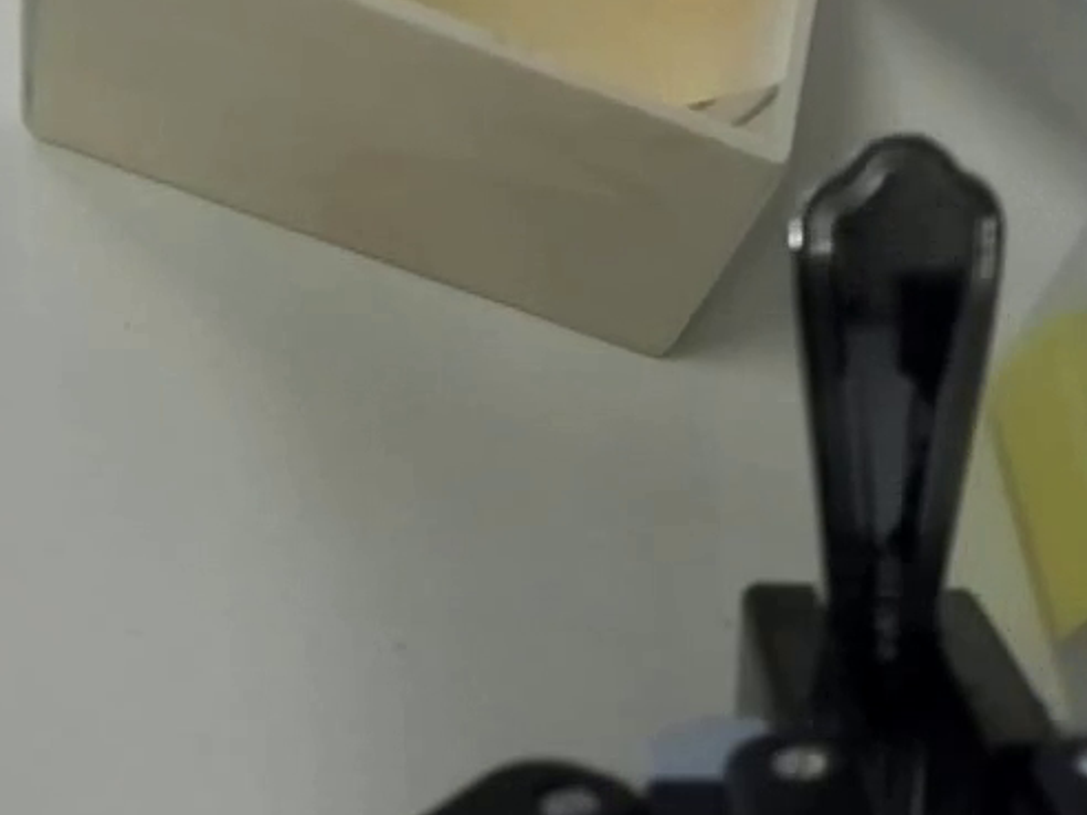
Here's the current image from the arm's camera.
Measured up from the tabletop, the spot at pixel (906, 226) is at 15 cm.
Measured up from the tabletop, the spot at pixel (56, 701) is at 0 cm.
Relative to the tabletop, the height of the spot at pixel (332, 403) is 0 cm.
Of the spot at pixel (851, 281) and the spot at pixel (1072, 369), the spot at pixel (851, 281) is higher.
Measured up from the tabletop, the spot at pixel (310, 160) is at 2 cm.
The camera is 26 cm above the tabletop.
